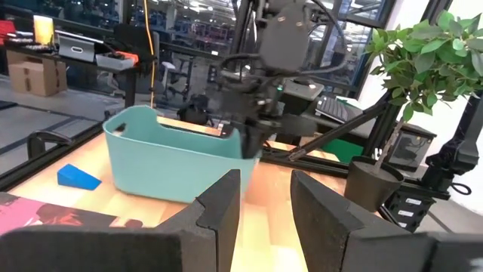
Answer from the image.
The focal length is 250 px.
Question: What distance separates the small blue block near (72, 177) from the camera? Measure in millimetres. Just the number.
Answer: 422

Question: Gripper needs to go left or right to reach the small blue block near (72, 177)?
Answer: left

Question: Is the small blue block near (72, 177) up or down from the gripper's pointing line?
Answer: down

